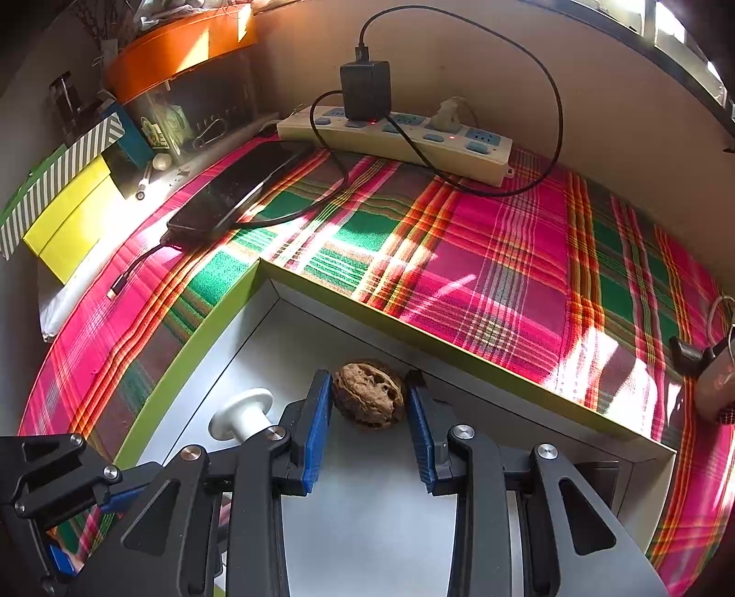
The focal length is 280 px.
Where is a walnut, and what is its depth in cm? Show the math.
Location: (368, 392)
Edges: (334, 395), (403, 393)
Apparent span = √((403 - 334)² + (395 - 393)²) = 69 px
Physical span ≈ 2.7 cm
Depth = focal length · physical span / apparent span = 280 · 2.7 / 69 = 11.0 cm
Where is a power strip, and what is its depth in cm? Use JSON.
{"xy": [476, 154], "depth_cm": 20.4}
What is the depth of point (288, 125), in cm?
26.6
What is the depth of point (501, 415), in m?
0.116
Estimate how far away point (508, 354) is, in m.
0.135
